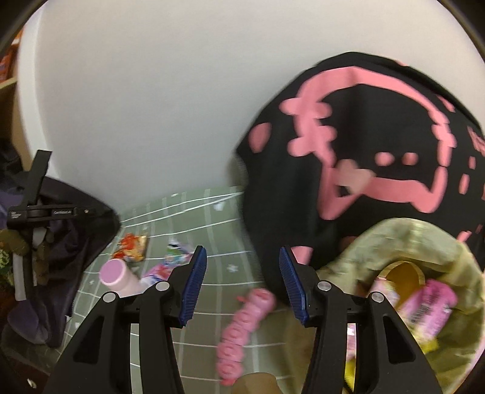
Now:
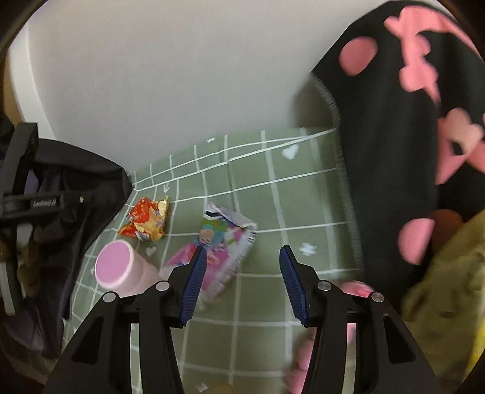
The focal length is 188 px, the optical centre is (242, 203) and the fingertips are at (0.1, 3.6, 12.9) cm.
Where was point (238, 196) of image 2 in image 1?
[190, 234]
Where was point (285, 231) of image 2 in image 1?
[219, 256]
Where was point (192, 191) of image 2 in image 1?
[162, 230]
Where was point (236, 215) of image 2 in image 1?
[188, 246]
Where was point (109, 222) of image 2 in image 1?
[103, 249]
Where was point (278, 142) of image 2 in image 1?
[214, 199]
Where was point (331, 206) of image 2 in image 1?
[243, 240]
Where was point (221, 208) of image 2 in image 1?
[179, 241]
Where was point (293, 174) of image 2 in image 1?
[222, 220]
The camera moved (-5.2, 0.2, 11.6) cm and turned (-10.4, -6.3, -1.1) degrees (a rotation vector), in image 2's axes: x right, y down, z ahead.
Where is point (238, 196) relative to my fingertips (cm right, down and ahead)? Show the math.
Match in image 1: (190, 234)
Lens distortion: too large to triangulate
Depth by eye ≈ 21.5 cm
Right of the camera = (x - centre x) × depth / focal length = (238 - 242) × 21.5 / 188 = -0.5 cm
Down from the camera = (y - centre y) × depth / focal length = (196 - 203) × 21.5 / 188 = -0.8 cm
Offset = (right, down, depth) - fingertips = (-0.5, -0.8, 21.5) - (0.1, 3.6, 12.9) = (-0.6, -4.4, 8.6) cm
Is that point where the fingertips would close? no
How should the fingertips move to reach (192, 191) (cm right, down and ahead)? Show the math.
Match in image 1: (162, 230)
Lens distortion: small
With the camera's turn undone = (162, 230) rotated by (10.4, 6.3, 1.1) degrees = (186, 194)
Shift in x = 186 - 192 = -6 px, too small to triangulate
Depth by eye ≈ 24.7 cm
Right of the camera ≈ -6.8 cm
Down from the camera ≈ -1.6 cm
Offset = (right, down, depth) - fingertips = (-6.8, -1.6, 24.7) - (0.1, 3.6, 12.9) = (-6.9, -5.2, 11.8) cm
Is that point where the fingertips would close? no
